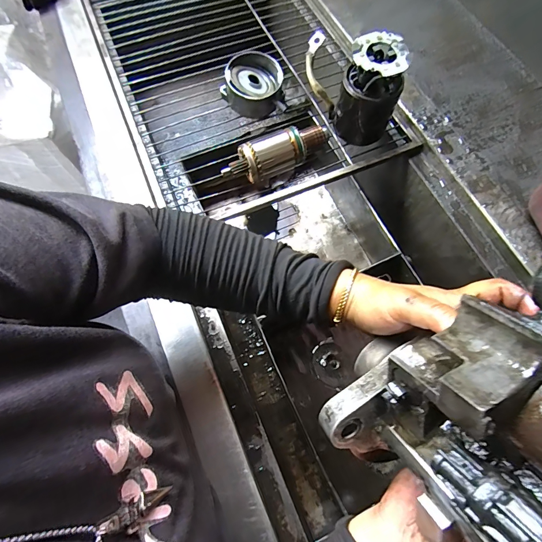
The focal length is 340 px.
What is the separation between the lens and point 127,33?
0.654 m

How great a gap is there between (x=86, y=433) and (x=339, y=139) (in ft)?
1.764

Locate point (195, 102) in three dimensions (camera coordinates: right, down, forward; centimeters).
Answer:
(-13.3, -29.7, 59.9)

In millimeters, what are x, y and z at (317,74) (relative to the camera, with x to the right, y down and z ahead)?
(87, -370, 639)

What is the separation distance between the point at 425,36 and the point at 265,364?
670mm

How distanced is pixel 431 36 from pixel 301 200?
1.244 ft

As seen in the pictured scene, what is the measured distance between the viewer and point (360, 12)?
65.4cm

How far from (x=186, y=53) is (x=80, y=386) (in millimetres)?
663

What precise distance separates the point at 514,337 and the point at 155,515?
0.213 meters

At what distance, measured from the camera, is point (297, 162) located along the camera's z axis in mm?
521

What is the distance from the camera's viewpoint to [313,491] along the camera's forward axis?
0.542m

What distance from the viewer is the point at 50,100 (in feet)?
2.784

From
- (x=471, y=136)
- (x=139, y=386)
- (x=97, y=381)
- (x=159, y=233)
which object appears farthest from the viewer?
(x=471, y=136)

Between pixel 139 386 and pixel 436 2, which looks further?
pixel 436 2

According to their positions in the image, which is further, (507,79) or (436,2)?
(436,2)

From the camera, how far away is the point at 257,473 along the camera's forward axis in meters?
0.396

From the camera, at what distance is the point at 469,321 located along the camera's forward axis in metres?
0.174

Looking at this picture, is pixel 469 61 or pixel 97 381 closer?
pixel 97 381

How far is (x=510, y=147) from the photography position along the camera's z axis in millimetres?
533

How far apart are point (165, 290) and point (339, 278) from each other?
15.0 cm

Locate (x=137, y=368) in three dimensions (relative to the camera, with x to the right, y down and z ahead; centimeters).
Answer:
(-9.2, 6.8, 23.5)

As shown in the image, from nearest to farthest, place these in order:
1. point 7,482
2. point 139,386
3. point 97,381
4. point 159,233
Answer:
point 7,482
point 97,381
point 139,386
point 159,233

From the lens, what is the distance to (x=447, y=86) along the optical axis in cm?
58.0
